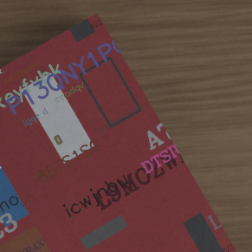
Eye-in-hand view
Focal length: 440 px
please estimate depth for the book located at (67, 234)
~0.205 m

Point (73, 188) is how far from the camera?
~0.207 m

Tell me the distance from the viewpoint to point (104, 219).
~0.204 m

How far apart are the book located at (67, 234) and point (216, 129) in real space, point to point?
~0.088 m

